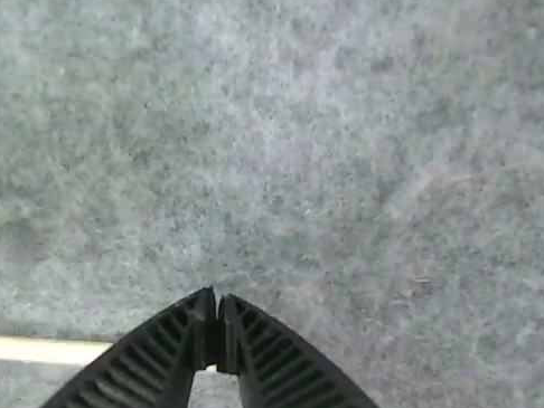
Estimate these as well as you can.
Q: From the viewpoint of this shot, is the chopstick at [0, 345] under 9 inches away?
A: Yes.
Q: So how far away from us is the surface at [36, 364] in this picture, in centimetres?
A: Estimated at 13.4 centimetres.
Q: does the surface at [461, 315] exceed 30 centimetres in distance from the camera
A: No.
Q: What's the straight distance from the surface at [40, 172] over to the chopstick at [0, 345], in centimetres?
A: Estimated: 4.8 centimetres.
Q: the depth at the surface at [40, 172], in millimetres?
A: Estimated at 132 millimetres.
